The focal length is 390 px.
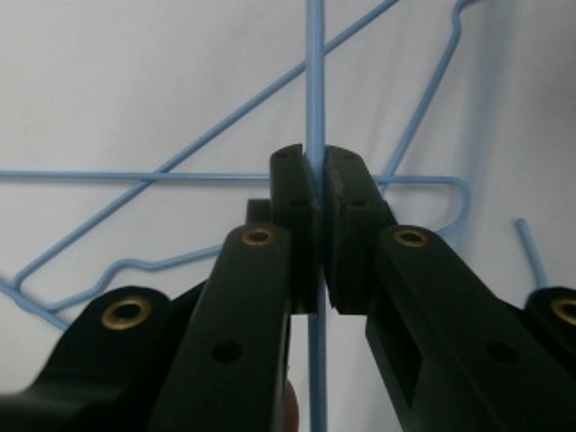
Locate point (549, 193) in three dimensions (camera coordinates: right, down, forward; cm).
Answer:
(14.4, -1.2, 21.3)

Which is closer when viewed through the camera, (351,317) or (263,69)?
(351,317)

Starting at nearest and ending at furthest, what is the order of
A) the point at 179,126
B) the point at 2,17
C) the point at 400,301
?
the point at 400,301 → the point at 179,126 → the point at 2,17

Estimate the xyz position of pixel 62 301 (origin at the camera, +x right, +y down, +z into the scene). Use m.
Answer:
(-0.132, 0.050, 0.227)

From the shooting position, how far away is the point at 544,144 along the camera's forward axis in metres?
0.222

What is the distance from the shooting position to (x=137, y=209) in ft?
0.792

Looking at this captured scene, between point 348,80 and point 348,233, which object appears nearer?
point 348,233

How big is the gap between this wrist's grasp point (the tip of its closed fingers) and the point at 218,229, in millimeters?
132

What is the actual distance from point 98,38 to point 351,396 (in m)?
0.297

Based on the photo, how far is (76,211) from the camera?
0.246 metres

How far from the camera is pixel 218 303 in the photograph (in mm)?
61

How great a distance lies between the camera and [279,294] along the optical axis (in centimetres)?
6.4

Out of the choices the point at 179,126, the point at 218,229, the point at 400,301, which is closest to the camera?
the point at 400,301

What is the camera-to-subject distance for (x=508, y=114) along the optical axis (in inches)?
9.06

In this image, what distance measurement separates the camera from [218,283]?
6.6 cm

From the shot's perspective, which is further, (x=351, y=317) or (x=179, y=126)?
(x=179, y=126)

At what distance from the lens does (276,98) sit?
25.3 centimetres

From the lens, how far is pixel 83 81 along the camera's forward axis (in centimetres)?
27.8

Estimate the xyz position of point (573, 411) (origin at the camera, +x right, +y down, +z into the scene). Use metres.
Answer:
(0.032, 0.022, 0.043)

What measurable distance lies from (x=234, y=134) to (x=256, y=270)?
0.632ft

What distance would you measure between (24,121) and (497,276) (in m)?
0.319

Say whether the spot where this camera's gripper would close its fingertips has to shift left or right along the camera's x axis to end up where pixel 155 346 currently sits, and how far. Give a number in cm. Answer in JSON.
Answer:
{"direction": "left", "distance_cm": 2.4}

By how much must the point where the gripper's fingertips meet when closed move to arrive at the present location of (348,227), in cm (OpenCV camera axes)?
(0.7, 0.7, -2.6)

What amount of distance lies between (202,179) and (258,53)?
9.8 centimetres

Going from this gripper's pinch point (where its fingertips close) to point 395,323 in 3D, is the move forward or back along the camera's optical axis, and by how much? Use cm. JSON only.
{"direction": "back", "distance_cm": 3.3}

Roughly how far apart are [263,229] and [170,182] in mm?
178

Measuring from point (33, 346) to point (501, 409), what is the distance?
0.830 ft
